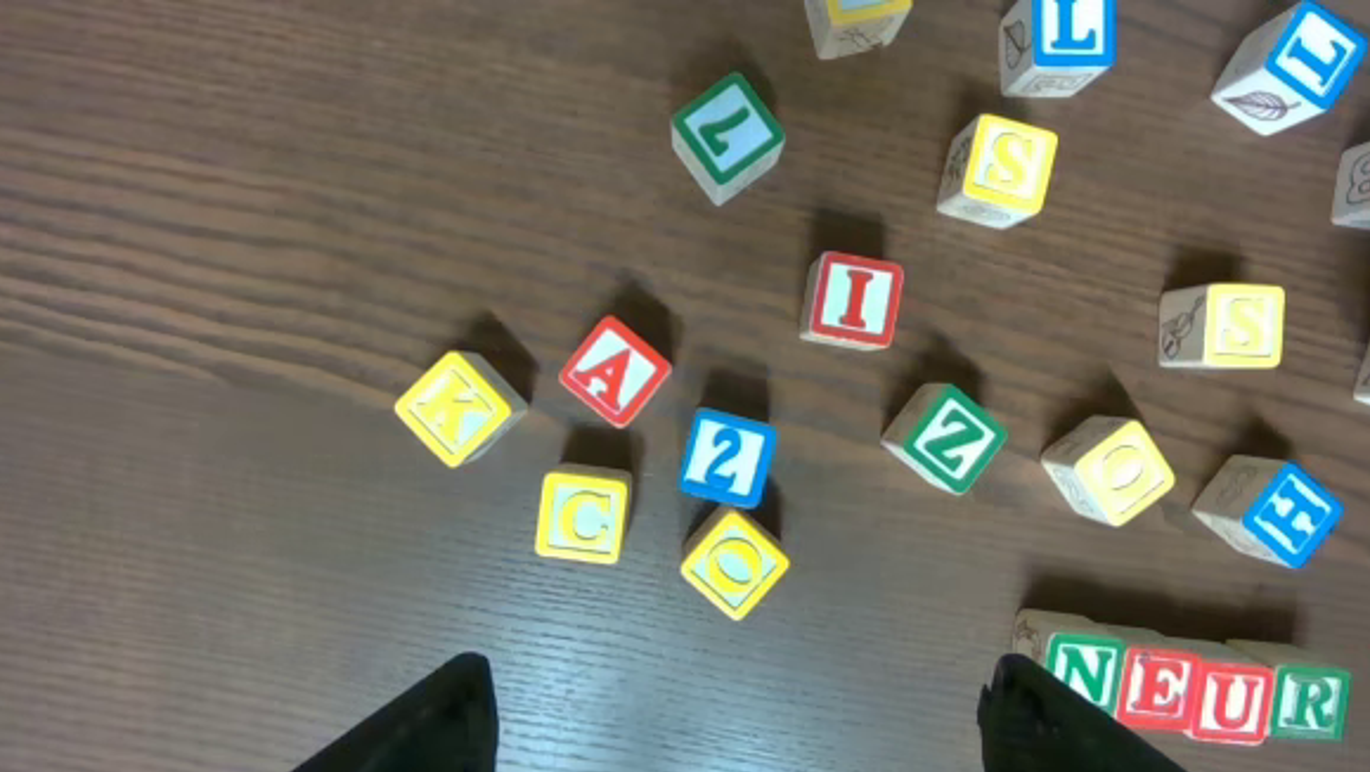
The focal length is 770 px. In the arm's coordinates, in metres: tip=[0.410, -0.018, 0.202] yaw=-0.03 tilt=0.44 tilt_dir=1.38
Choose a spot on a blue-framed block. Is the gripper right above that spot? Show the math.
Blue-framed block: at (715, 489)
Going straight down, the gripper lands at: (690, 499)
Gap right in the image ≈ 0.008 m
Gap up in the image ≈ 0.007 m
Image right, in the arm's axes = (cos(yaw), sin(yaw)) = (cos(-0.03), sin(-0.03)) = (1.000, -0.030)
Image up, in the arm's axes = (-sin(yaw), cos(yaw)) = (0.030, 1.000)
Move = gap right × image right + gap up × image up = 0.008 × (1.000, -0.030) + 0.007 × (0.030, 1.000) = (0.008, 0.007) m
Target = tip + move = (0.410, -0.018) + (0.008, 0.007) = (0.418, -0.011) m
Length of the move = √(0.008² + 0.007²) = 0.011 m
Lined up (within 0.02 m)? 0.011 < 0.02, so yes
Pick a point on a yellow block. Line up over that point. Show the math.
Yellow block: at (737, 564)
Going straight down, the gripper lands at: (690, 499)
Gap right in the image ≈ 0.016 m
Gap up in the image ≈ -0.021 m
Image right, in the arm's axes = (cos(yaw), sin(yaw)) = (cos(-0.03), sin(-0.03)) = (1.000, -0.030)
Image up, in the arm's axes = (-sin(yaw), cos(yaw)) = (0.030, 1.000)
Move = gap right × image right + gap up × image up = 0.016 × (1.000, -0.030) + (-0.021) × (0.030, 1.000) = (0.015, -0.021) m
Target = tip + move = (0.410, -0.018) + (0.015, -0.021) = (0.425, -0.039) m
Length of the move = √(0.015² + (-0.021)²) = 0.026 m
Already lined up (within 0.02 m)? 0.026 ≥ 0.02, so no
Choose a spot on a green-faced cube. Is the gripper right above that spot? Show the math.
Green-faced cube: at (725, 131)
Going straight down, the gripper lands at: (690, 499)
Gap right in the image ≈ 0.009 m
Gap up in the image ≈ 0.131 m
Image right, in the arm's axes = (cos(yaw), sin(yaw)) = (cos(-0.03), sin(-0.03)) = (1.000, -0.030)
Image up, in the arm's axes = (-sin(yaw), cos(yaw)) = (0.030, 1.000)
Move = gap right × image right + gap up × image up = 0.009 × (1.000, -0.030) + 0.131 × (0.030, 1.000) = (0.013, 0.131) m
Target = tip + move = (0.410, -0.018) + (0.013, 0.131) = (0.423, 0.113) m
Length of the move = √(0.013² + 0.131²) = 0.132 m
Lined up (within 0.02 m)? 0.132 ≥ 0.02, so no
